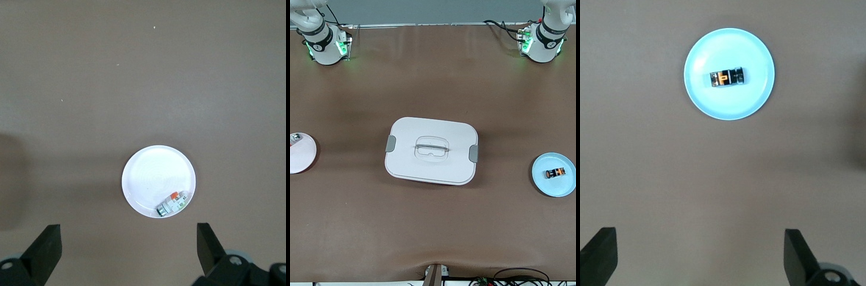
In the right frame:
> Camera-to-switch at x=728, y=77 range?
[A] 338mm
[B] 121mm
[C] 567mm
[D] 202mm
C
> Hey, how wide's the plate at x=728, y=104?
[A] 186mm
[B] 402mm
A
